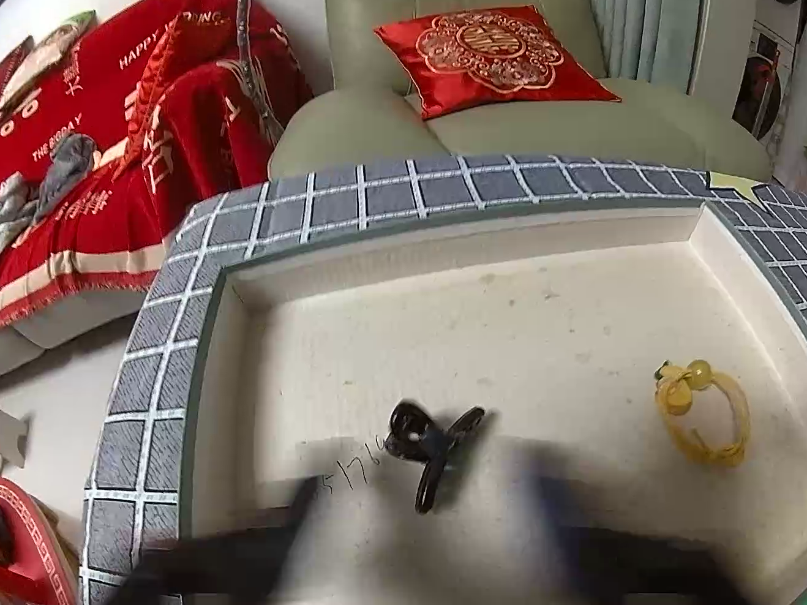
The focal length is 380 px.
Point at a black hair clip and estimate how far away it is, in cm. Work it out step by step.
Location: (432, 452)
Edge pixels: (389, 425), (448, 459)
Span in pixels = √((448 - 389)² + (459 - 425)²) = 68 px
Real span ≈ 2.3 cm
Distance = focal length · real span / span in pixels = 380 · 2.3 / 68 = 12.9 cm
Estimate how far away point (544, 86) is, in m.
0.573
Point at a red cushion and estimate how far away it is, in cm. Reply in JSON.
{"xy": [490, 59], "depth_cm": 56.5}
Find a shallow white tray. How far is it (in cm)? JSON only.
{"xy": [484, 250], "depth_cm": 18.8}
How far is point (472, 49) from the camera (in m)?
0.569
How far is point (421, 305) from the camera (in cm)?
18.2
